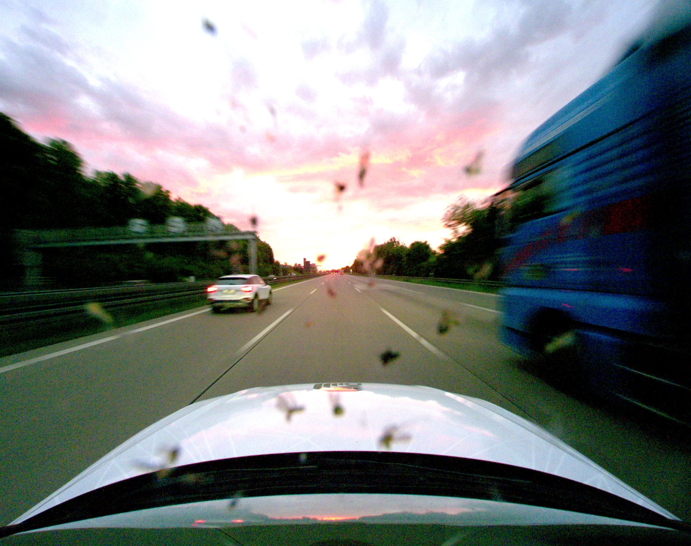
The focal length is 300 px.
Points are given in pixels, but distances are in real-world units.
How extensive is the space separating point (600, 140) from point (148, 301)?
1285 cm

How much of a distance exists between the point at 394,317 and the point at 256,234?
926 inches

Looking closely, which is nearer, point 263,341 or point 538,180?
point 538,180

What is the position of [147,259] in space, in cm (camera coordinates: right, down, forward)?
(-3470, -237, 5067)

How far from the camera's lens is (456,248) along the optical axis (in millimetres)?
36560

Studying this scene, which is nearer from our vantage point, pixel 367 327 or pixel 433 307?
pixel 367 327

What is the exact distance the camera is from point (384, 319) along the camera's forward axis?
9312 mm

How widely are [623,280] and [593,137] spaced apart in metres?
1.54

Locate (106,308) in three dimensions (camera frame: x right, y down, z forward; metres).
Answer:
(-7.23, 1.06, 8.73)

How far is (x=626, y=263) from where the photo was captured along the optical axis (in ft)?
9.56

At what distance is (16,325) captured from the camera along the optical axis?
20.4 feet

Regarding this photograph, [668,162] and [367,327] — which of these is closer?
[668,162]

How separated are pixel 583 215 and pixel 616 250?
0.56m

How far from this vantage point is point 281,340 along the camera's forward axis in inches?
260

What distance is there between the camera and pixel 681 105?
2.48 m

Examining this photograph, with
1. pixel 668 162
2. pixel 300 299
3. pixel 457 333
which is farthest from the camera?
pixel 300 299

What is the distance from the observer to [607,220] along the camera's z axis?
3.10 m

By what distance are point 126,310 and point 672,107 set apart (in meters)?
13.2

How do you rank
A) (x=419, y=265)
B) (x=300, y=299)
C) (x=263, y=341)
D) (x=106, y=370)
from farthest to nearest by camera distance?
(x=419, y=265), (x=300, y=299), (x=263, y=341), (x=106, y=370)

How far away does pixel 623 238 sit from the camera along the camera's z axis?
2947mm

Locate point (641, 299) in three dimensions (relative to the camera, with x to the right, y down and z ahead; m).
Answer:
(2.67, 0.24, 2.82)

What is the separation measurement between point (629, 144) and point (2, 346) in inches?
416

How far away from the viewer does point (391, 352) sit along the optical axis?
18.1ft
